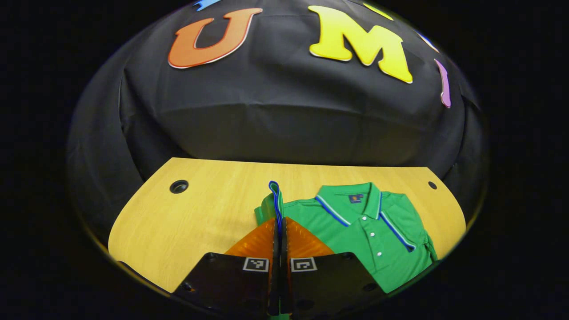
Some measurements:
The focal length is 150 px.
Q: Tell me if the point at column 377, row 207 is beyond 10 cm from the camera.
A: yes
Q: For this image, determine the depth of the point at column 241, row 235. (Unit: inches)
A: 7 in
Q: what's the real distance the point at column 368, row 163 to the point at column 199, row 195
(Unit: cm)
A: 48 cm
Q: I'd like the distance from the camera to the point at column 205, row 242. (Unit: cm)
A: 16 cm
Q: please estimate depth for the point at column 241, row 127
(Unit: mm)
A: 344 mm
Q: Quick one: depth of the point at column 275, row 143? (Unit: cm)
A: 37 cm
